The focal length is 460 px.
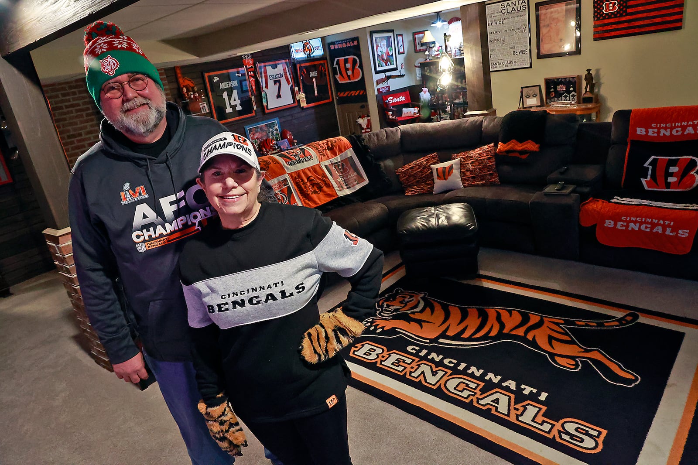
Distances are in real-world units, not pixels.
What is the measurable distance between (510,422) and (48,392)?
294 centimetres

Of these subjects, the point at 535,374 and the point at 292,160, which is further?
the point at 292,160

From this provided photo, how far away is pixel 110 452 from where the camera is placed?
2430mm

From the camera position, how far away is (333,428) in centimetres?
135

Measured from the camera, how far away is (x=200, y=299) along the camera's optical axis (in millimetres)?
1289

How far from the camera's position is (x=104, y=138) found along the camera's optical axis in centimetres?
142

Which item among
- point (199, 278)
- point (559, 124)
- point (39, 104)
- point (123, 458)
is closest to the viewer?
point (199, 278)

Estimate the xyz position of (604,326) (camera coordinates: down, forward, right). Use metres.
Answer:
(0.55, 2.67, 1.49)

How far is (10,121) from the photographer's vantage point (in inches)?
112

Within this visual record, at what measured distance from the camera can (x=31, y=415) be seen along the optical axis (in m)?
2.87

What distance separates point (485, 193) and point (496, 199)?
158 mm

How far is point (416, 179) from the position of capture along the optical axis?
171 inches

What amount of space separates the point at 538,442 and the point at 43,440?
8.74ft

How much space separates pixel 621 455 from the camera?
187 cm

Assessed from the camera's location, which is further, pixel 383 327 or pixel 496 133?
pixel 496 133

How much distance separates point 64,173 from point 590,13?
5502 mm

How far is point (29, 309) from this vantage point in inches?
177

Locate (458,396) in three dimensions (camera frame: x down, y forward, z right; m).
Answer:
(0.83, 2.33, 0.56)

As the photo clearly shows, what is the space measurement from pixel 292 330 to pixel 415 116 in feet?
24.2

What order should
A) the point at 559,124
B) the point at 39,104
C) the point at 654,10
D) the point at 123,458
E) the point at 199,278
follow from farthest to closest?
the point at 654,10
the point at 559,124
the point at 39,104
the point at 123,458
the point at 199,278

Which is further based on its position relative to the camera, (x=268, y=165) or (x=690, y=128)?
(x=268, y=165)

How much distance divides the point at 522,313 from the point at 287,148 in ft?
14.7

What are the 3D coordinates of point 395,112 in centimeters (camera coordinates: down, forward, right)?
(-212, 808, 83)
